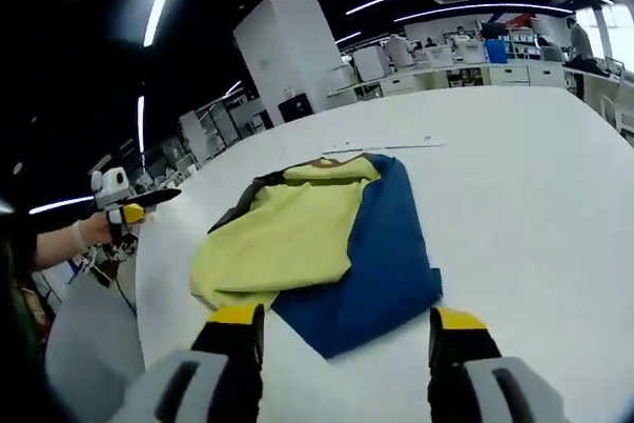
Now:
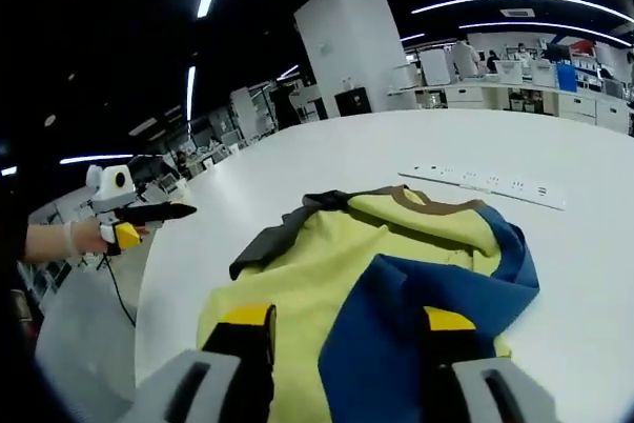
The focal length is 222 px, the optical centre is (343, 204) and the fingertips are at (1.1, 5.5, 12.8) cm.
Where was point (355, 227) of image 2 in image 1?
[289, 190]
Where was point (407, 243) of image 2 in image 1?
[322, 189]
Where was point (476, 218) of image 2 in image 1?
[363, 160]
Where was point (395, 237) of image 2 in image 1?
[315, 188]
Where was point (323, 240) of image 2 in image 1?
[268, 202]
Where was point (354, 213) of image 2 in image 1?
[289, 182]
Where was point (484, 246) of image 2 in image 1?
[368, 175]
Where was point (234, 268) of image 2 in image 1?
[209, 233]
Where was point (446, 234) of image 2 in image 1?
[344, 175]
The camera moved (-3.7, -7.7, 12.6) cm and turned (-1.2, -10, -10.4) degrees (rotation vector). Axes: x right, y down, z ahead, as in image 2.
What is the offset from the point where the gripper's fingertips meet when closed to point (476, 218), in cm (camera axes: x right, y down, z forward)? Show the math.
In image 1: (363, 160)
Lens distortion: too large to triangulate
Depth by eye ≈ 20.1 cm
Right of the camera ≈ 13.9 cm
Down from the camera ≈ 1.4 cm
From the fingertips = (right, down, depth) − fingertips = (13.9, 1.4, 20.1) − (1.1, 5.5, 12.8) = (12.8, -4.1, 7.3) cm
Would the fingertips close on that exact spot? no
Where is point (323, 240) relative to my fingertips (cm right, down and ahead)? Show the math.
In image 1: (268, 202)
Lens distortion: small
With the camera's turn undone = (268, 202) rotated by (1.2, 10, 10.4) degrees = (311, 188)
Shift in y = 188 − 240 = -52 px
Pixels from centre = 188 − 204 = -16 px
Depth = (focal length × move down − pixels from centre × move ahead) / shift = (222 × (-7.7) − (-16) × 12.6) / (-52) = (-1709.4 − (-201.6)) / (-52) = -1507.8 / (-52) = 29.0 cm
Right of the camera = (x − centre x) × depth / focal length = (323 − 343) × 29.0 / 222 = -2.6 cm
Down from the camera = (y − centre y) × depth / focal length = (240 − 204) × 29.0 / 222 = 4.7 cm
From the fingertips = (right, down, depth) − fingertips = (-2.6, 4.7, 29.0) − (1.1, 5.5, 12.8) = (-3.7, -0.8, 16.2) cm
Would the fingertips close on that exact spot? no
